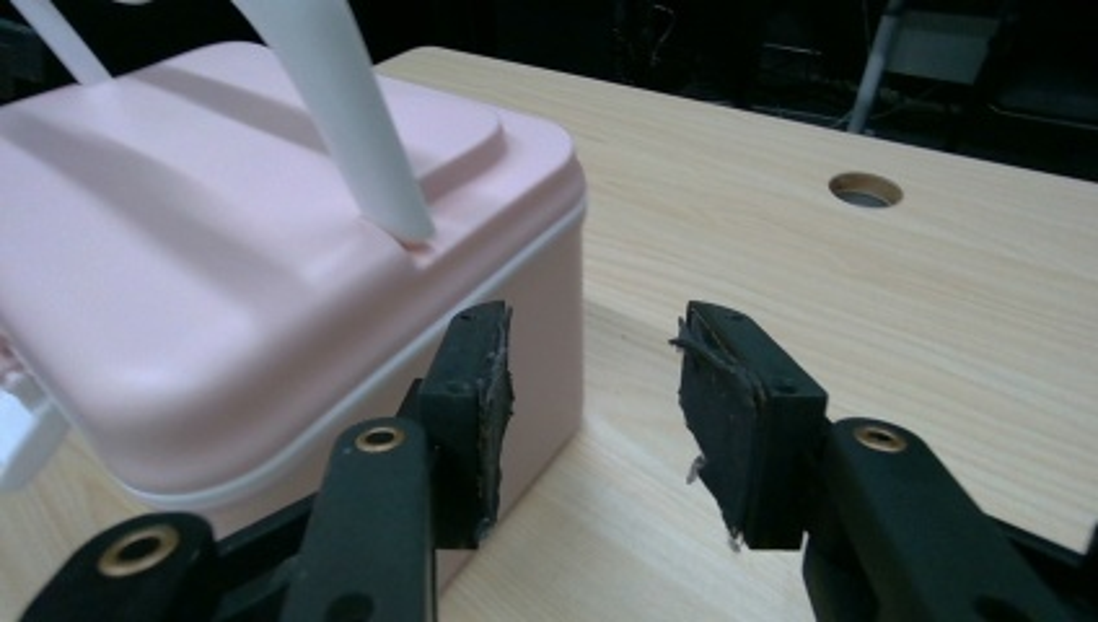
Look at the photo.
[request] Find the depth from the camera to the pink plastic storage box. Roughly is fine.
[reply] Approx. 13 cm.
